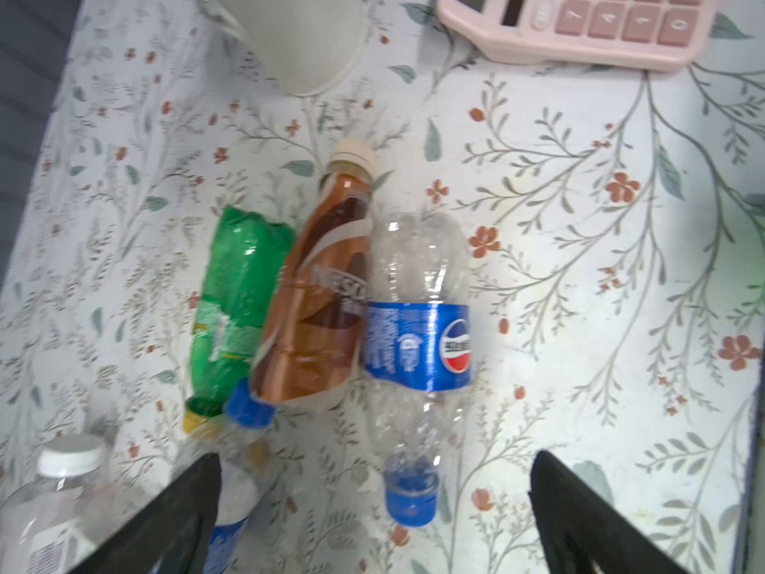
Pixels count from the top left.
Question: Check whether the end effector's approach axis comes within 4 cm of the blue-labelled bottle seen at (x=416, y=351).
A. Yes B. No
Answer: A

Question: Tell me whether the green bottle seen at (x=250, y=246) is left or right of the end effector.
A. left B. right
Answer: A

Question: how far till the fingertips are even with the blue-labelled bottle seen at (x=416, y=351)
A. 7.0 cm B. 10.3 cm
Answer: A

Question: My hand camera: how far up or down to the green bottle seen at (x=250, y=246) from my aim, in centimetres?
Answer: up: 1.2 cm

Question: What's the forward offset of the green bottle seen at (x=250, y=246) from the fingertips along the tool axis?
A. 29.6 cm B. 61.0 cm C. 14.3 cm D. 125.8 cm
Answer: C

